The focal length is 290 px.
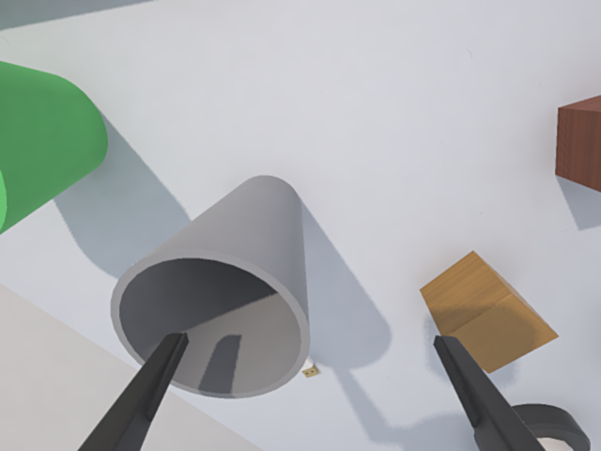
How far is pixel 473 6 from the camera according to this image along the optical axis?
138 millimetres

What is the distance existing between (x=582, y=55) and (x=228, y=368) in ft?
0.741

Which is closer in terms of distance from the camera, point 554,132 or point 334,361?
point 554,132

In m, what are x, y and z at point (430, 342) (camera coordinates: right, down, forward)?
(0.107, 0.097, 0.236)

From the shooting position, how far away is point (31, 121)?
0.124 m

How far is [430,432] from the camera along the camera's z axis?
29.0 cm

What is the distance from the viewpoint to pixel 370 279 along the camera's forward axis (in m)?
0.213

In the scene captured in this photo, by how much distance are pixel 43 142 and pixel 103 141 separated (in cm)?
5.0

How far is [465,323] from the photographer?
0.166 meters

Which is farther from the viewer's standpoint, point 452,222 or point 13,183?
point 452,222

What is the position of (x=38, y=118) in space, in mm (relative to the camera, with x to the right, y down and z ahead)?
(-117, -48, 128)

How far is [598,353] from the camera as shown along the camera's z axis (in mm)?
229

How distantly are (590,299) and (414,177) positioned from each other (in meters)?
0.165

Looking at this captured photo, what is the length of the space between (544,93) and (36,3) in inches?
10.75

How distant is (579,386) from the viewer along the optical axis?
246mm

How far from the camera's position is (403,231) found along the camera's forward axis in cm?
19.4

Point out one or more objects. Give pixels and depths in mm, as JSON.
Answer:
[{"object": "cube", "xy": [485, 313], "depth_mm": 162}, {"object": "cup", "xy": [224, 297], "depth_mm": 148}]

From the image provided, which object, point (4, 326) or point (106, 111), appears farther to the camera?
point (4, 326)
